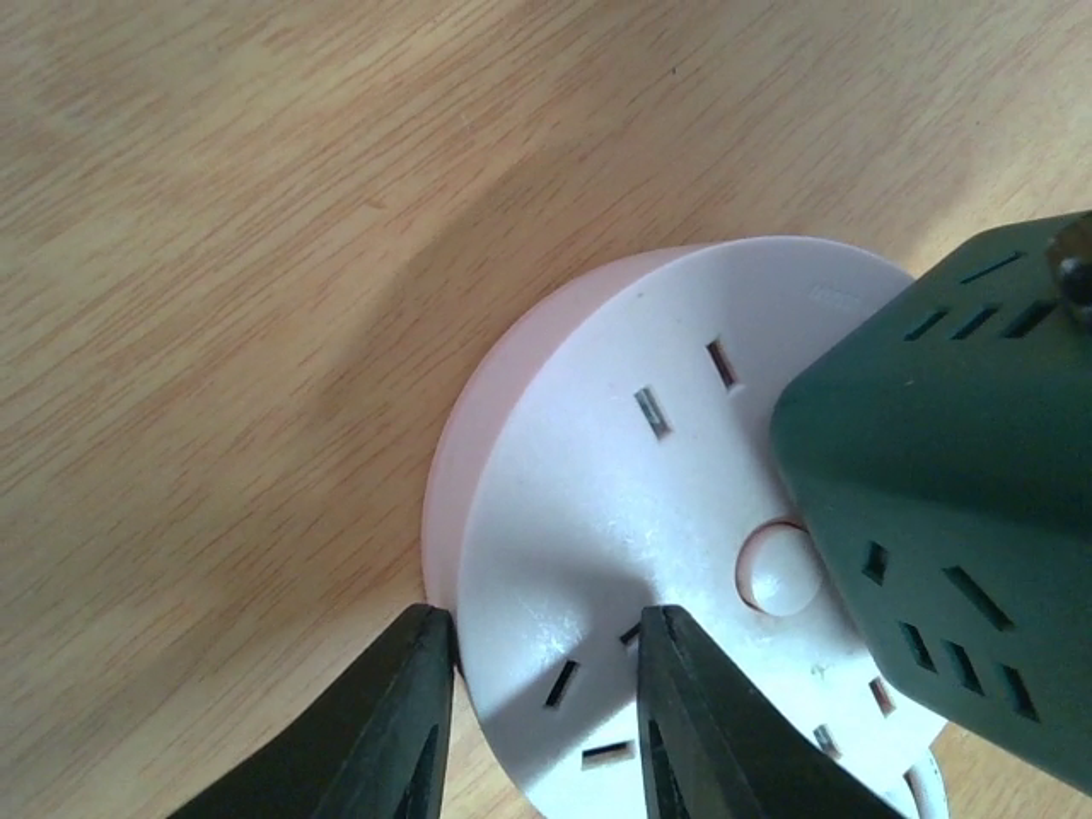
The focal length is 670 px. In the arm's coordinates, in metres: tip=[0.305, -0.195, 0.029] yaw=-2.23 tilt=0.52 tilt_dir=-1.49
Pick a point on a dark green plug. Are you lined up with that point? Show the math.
Dark green plug: at (956, 514)
Where the gripper would land: (545, 641)
Offset right in the picture: about 0.028 m
Offset up in the picture: about 0.026 m
Picture right, in the arm's axes = (cos(yaw), sin(yaw)) = (cos(-2.23), sin(-2.23)) = (-0.612, -0.790)
Picture up, in the arm's axes = (-sin(yaw), cos(yaw)) = (0.790, -0.612)
Move = offset right * picture right + offset up * picture up = 0.028 * (-0.612, -0.790) + 0.026 * (0.790, -0.612) = (0.003, -0.038) m
Target = tip + move = (0.305, -0.195) + (0.003, -0.038) = (0.308, -0.233) m
Length of the move = sqrt(0.003^2 + (-0.038)^2) = 0.038 m
Lined up (within 0.02 m)? 0.038 >= 0.02, so no
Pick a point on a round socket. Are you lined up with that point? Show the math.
Round socket: at (632, 495)
Where the gripper would land: (545, 641)
Offset right in the picture: about 0.010 m
Offset up in the picture: about 0.021 m
Picture right, in the arm's axes = (cos(yaw), sin(yaw)) = (cos(-2.23), sin(-2.23)) = (-0.612, -0.790)
Picture up, in the arm's axes = (-sin(yaw), cos(yaw)) = (0.790, -0.612)
Move = offset right * picture right + offset up * picture up = 0.010 * (-0.612, -0.790) + 0.021 * (0.790, -0.612) = (0.010, -0.021) m
Target = tip + move = (0.305, -0.195) + (0.010, -0.021) = (0.315, -0.216) m
Length of the move = sqrt(0.010^2 + (-0.021)^2) = 0.023 m
Lined up (within 0.02 m)? 0.023 >= 0.02, so no
